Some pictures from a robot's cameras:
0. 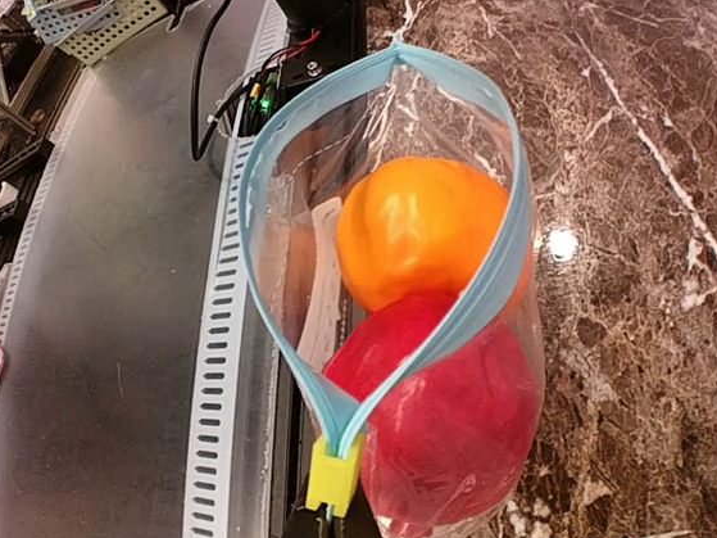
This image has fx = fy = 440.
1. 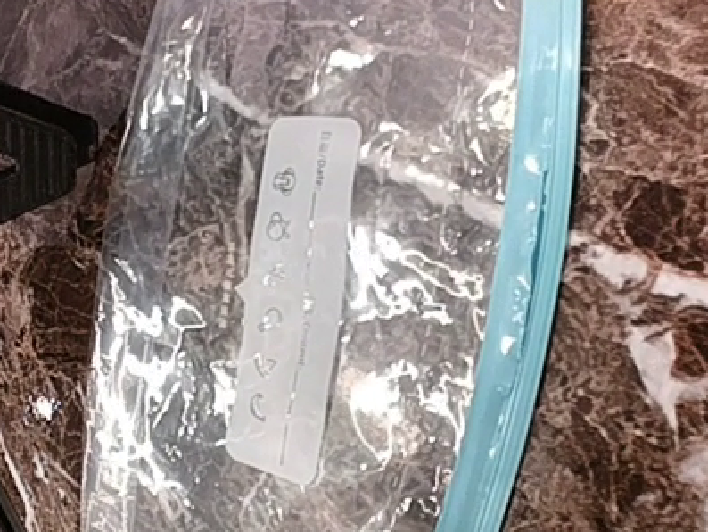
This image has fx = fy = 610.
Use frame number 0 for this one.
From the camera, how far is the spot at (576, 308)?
~22.3 cm
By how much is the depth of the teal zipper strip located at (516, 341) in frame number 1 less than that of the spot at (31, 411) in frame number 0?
22.6 cm
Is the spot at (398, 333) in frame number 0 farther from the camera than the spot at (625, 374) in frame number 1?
yes
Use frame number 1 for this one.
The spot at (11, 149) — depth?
~13.1 cm
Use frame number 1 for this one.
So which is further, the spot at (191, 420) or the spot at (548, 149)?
the spot at (191, 420)
